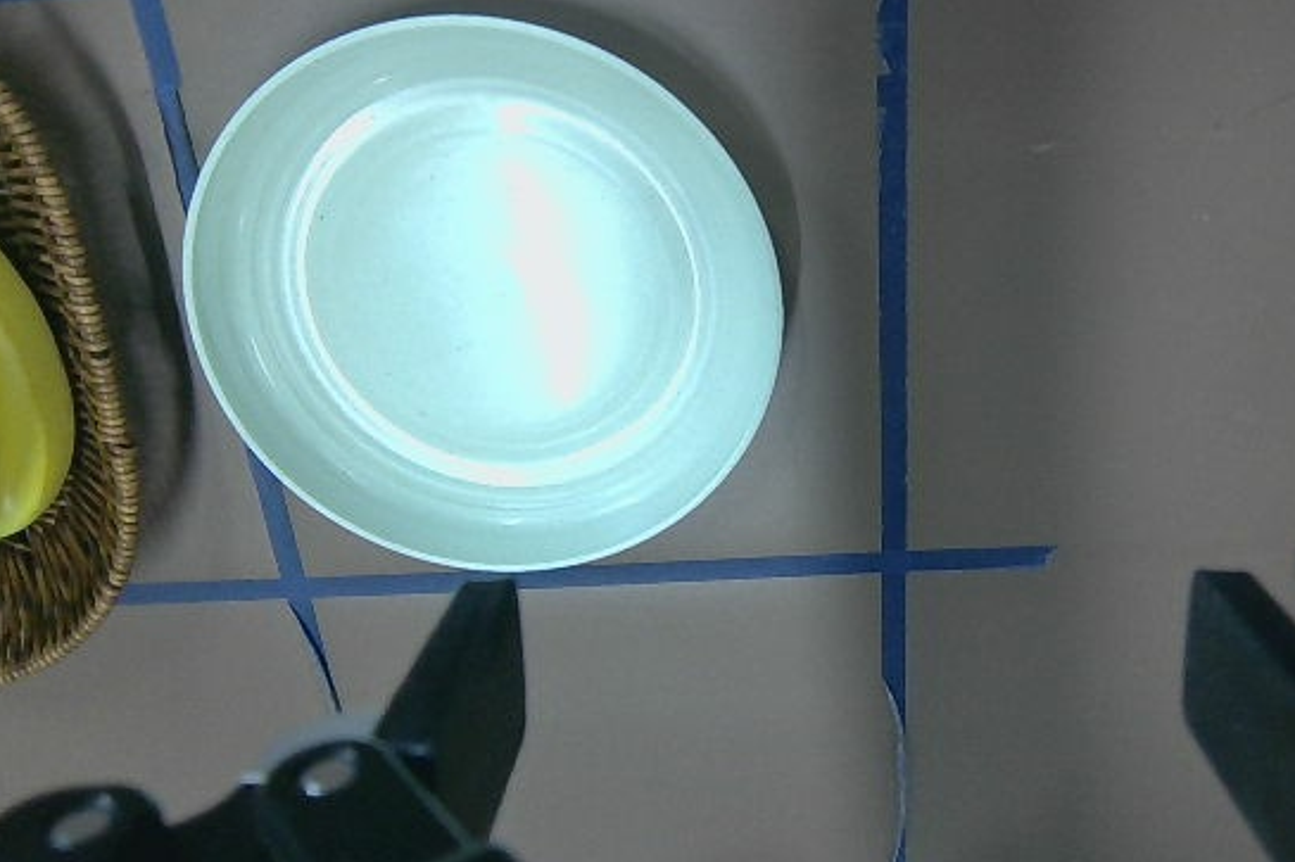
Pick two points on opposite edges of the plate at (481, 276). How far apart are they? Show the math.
True span ≈ 19.6 cm
Edges: (186, 292), (780, 292)
Span in pixels = 780 − 186 = 594 px
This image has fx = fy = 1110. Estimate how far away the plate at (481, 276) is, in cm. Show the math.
Depth = focal length × true span / span in pixels = 1110 × 19.6 / 594 = 36.6 cm
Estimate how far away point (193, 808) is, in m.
0.491
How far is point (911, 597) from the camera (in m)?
0.444
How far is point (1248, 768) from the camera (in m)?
0.125
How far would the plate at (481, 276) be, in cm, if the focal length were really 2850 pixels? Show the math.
Depth = focal length × true span / span in pixels = 2850 × 19.6 / 594 = 94.0 cm
